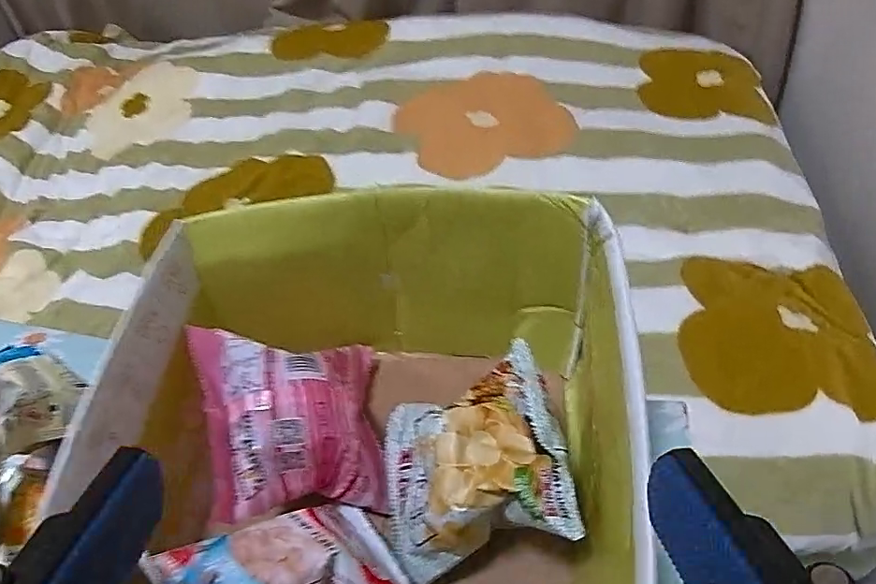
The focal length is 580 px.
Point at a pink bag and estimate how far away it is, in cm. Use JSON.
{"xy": [284, 418], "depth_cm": 29.5}
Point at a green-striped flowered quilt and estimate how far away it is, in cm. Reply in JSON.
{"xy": [45, 173], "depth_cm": 101.4}
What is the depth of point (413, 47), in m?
1.032
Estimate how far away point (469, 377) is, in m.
0.372
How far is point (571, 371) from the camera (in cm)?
35.0
